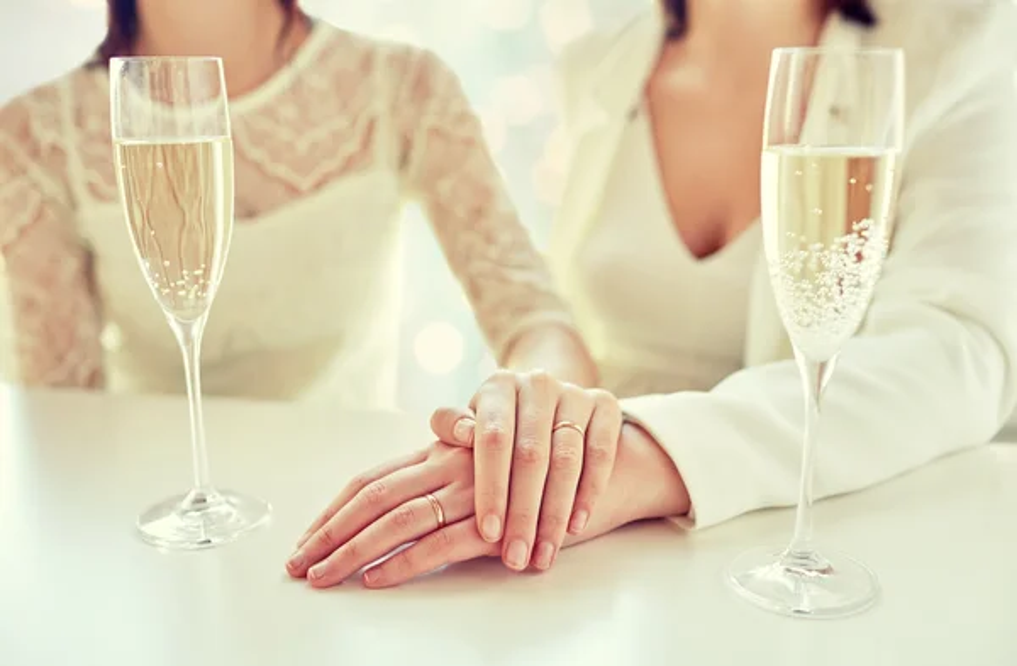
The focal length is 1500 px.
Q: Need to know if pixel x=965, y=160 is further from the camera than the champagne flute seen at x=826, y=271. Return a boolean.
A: true
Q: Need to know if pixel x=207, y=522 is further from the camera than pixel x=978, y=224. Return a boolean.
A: false
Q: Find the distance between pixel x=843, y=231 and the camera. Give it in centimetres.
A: 60 cm.
